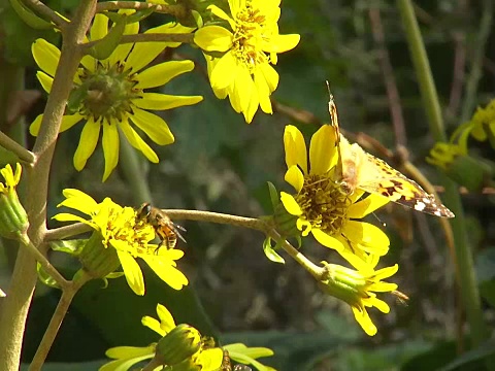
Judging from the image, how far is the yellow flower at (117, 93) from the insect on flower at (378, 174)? 7.3 cm.
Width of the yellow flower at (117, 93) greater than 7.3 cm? Nope.
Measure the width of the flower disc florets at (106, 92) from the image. 1.8 cm.
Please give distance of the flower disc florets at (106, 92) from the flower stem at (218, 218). 4.7 cm.
